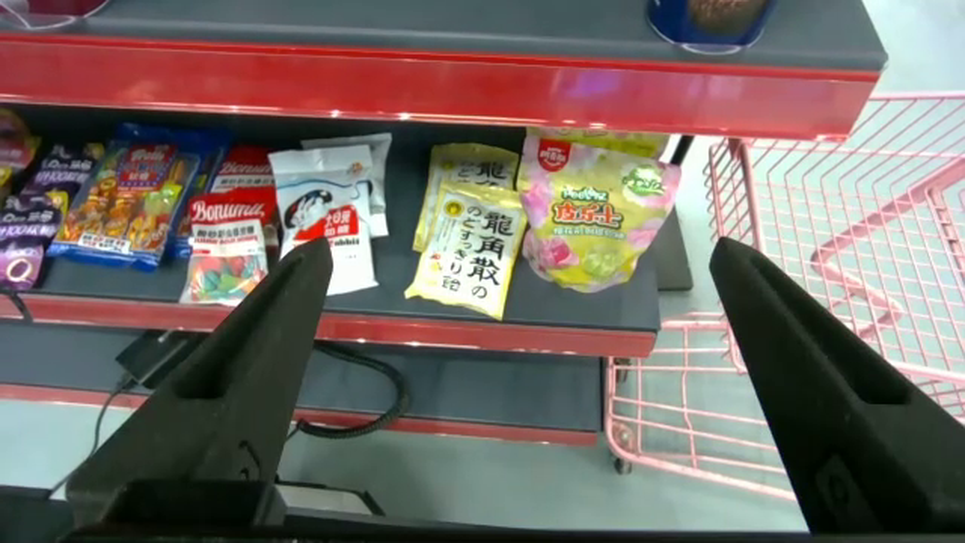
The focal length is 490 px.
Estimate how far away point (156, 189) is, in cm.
71.2
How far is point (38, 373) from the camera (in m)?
1.014
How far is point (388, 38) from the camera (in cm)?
27.9
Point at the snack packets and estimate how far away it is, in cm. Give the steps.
Position in the image: (468, 227)
Opposite edges: (428, 235), (514, 257)
Span in pixels = sqrt((514 - 428)^2 + (257 - 235)^2) = 89 px
True span: about 12.1 cm
Depth = focal length * true span / span in pixels = 490 * 12.1 / 89 = 66.6 cm
